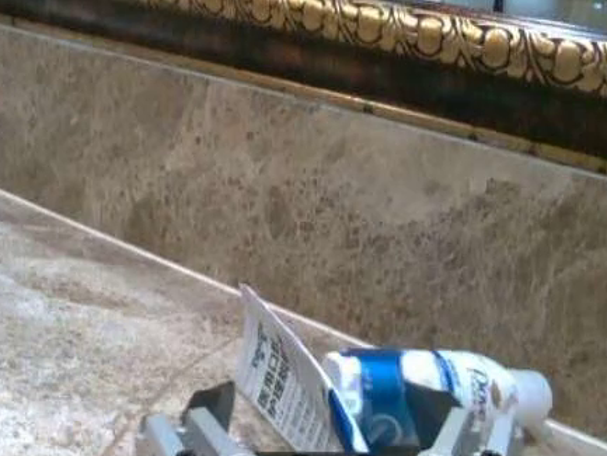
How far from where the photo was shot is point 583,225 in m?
0.28

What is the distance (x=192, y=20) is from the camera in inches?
13.78

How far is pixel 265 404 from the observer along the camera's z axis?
0.24 metres

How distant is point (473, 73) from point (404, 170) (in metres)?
0.06

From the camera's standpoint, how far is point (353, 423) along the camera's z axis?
0.20 m

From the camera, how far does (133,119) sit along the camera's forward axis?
0.39 m

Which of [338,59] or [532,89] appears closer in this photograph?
[532,89]

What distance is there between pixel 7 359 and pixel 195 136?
182 mm

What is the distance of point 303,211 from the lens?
1.115 feet

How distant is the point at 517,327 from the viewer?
295 mm

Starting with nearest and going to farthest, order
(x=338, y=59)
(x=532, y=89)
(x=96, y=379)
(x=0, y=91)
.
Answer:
(x=96, y=379) < (x=532, y=89) < (x=338, y=59) < (x=0, y=91)

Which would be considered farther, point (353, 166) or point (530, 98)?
point (353, 166)

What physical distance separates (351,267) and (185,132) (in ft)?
0.51

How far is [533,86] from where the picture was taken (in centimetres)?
27.0

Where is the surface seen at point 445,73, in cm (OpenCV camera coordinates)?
(8.9, -7.2, 28.8)

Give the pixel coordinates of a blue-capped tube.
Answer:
(435, 386)

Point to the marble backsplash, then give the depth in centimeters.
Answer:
[267,188], 34.9 centimeters

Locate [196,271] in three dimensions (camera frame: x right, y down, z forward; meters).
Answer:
(-0.089, 0.027, 0.379)

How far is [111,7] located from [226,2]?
0.368ft
